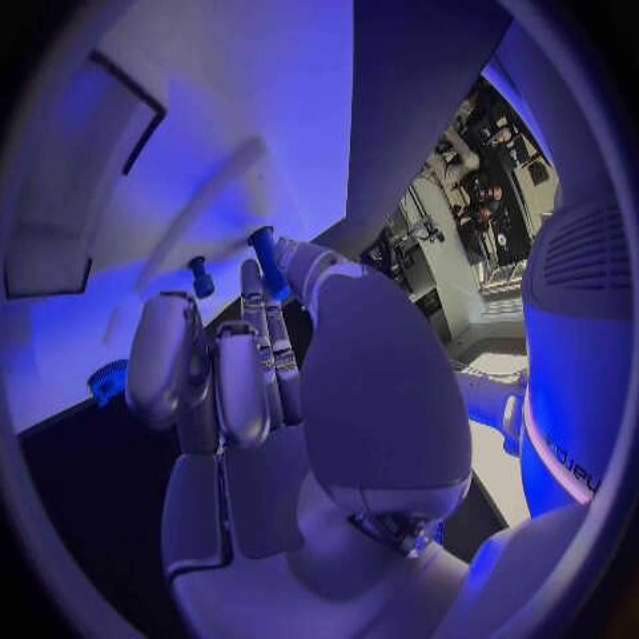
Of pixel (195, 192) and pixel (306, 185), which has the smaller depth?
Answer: Pixel (195, 192)
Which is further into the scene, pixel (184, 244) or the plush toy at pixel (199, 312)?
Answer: No plush toy visible
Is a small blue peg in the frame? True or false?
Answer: True
